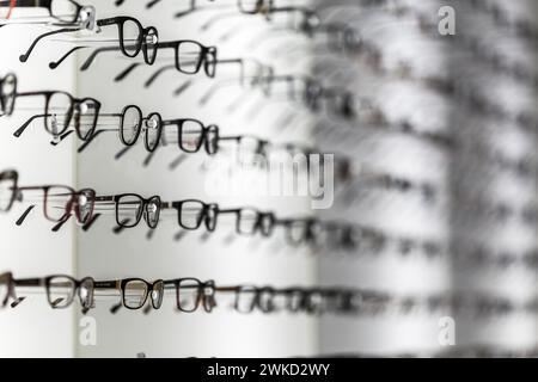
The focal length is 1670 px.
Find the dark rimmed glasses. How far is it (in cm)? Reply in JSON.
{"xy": [126, 39], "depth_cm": 183.2}
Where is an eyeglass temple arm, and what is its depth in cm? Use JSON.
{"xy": [43, 36], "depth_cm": 178.3}
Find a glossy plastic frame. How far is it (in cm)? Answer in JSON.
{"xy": [67, 111], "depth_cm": 177.2}
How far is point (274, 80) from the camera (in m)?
2.26
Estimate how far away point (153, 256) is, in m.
1.96
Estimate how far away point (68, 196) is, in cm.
179.2
